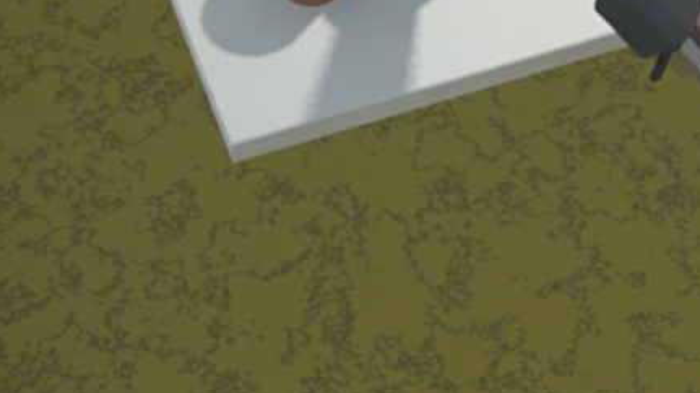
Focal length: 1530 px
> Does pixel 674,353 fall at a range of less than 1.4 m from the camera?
no
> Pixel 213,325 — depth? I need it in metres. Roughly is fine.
2.4
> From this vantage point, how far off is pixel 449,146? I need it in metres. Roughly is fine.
2.5
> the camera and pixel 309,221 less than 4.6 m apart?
yes
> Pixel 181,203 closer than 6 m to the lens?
yes
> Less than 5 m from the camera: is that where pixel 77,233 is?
yes
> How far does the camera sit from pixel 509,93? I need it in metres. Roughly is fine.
2.6
